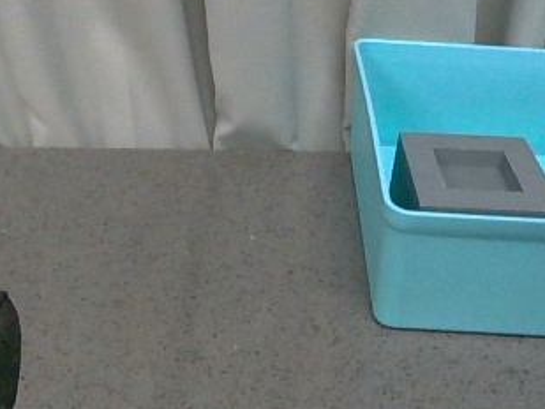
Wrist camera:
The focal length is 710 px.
Between the surface at 470,196 and the surface at 201,207, the nearer to the camera turns out to be the surface at 470,196.
Along the camera's viewing axis, the surface at 464,67 is 603 mm out.
Measured from the camera, the farther of the surface at 344,372 and the surface at 295,25 is the surface at 295,25.
Going straight from the surface at 201,207 to the surface at 496,184 covers 223 mm.
Comparing the surface at 496,184 with the surface at 22,170, the object at greater depth is the surface at 22,170.
